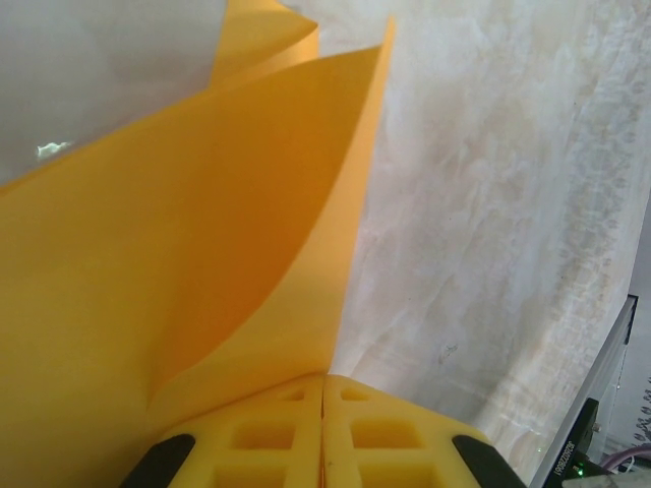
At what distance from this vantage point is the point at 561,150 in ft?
0.623

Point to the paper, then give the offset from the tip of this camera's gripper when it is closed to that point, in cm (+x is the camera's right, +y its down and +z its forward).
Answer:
(203,254), offset (-2.0, -3.3, -2.5)

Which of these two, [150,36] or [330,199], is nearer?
[150,36]

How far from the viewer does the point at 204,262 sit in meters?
0.069

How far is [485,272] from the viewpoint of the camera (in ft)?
0.507

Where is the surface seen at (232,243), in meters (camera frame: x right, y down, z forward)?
(-0.015, -0.001, 0.071)

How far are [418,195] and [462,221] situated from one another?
0.030 metres

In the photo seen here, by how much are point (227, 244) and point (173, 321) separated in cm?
1.6

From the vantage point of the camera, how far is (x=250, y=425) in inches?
2.71

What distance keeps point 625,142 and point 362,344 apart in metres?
0.300

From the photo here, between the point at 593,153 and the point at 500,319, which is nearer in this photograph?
the point at 500,319

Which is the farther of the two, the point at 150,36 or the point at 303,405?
the point at 303,405

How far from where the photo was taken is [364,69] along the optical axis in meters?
0.083

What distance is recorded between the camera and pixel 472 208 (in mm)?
135

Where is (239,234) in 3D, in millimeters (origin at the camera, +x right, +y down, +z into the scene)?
(-14, -2, 72)

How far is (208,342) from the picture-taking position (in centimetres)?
7.2

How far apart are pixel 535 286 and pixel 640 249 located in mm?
459

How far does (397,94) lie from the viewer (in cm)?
9.3
